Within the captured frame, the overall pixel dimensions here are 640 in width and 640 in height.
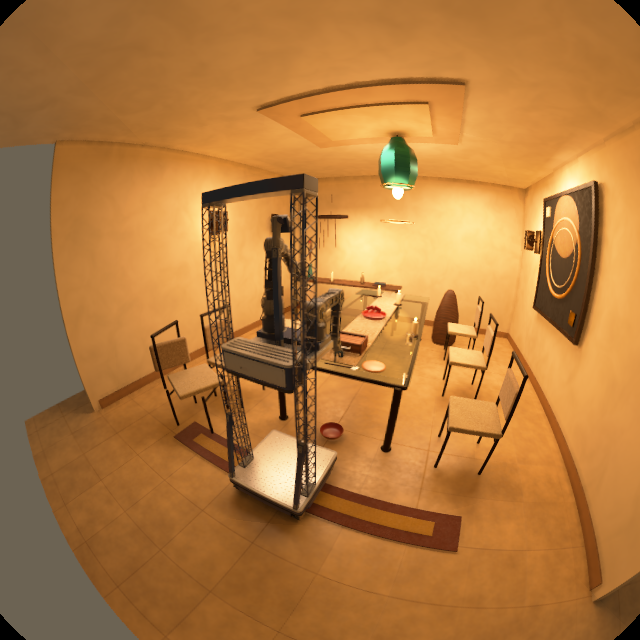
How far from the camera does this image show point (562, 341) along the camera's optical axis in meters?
2.123

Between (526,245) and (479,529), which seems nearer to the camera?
(479,529)

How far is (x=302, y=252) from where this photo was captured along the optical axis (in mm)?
947

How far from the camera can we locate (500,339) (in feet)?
14.236

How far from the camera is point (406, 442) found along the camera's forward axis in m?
2.116

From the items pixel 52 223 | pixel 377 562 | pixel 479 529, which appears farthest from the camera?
pixel 52 223

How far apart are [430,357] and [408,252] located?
220.7cm

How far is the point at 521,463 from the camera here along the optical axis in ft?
5.302

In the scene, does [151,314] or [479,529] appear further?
[151,314]

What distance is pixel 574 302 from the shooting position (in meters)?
1.833

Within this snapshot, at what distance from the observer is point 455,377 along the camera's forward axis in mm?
3147

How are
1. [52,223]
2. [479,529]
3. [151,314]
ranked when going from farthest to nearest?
[151,314] → [52,223] → [479,529]

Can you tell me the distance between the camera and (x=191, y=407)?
2.514 m

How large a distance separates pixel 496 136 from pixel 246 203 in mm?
3832

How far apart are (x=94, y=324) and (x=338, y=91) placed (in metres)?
3.256

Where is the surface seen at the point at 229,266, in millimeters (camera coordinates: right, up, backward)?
(-1462, 864, -4002)

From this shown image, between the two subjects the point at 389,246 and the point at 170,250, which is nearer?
the point at 170,250

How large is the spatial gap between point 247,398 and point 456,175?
192.15 inches

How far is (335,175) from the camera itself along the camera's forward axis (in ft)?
15.954

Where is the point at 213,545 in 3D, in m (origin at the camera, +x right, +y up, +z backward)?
(-0.677, -1.434, -1.129)

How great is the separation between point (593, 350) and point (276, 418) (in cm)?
320.7

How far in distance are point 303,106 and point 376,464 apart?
3164 millimetres

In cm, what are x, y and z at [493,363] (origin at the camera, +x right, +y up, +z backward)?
(271.9, -68.2, -344.6)
